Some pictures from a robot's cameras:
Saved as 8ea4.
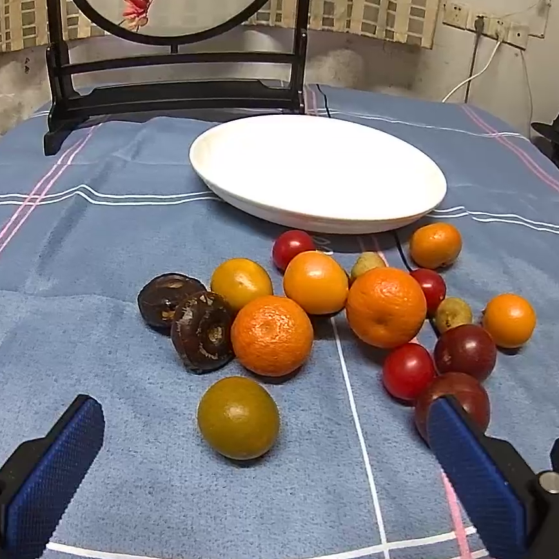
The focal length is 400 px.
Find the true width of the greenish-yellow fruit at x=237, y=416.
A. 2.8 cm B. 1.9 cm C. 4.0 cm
C.
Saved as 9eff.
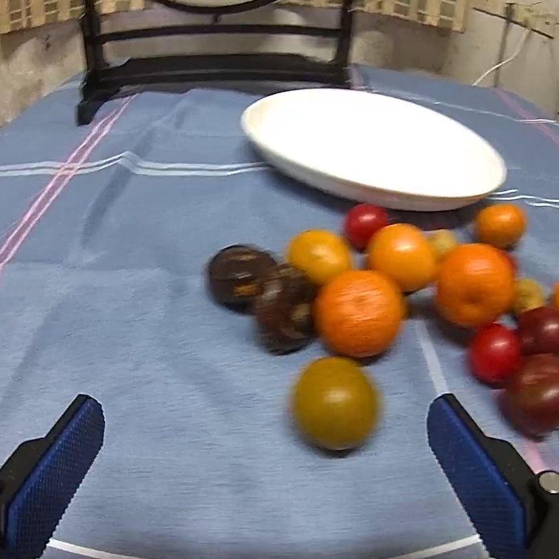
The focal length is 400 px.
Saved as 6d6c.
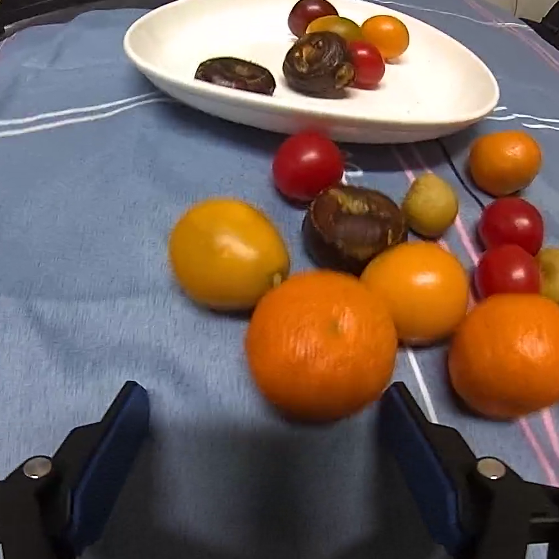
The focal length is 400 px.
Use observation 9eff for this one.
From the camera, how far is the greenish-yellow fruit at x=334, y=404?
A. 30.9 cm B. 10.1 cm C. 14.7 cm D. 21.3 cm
C.
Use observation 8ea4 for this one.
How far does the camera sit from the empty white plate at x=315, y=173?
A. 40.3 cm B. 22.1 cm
A.
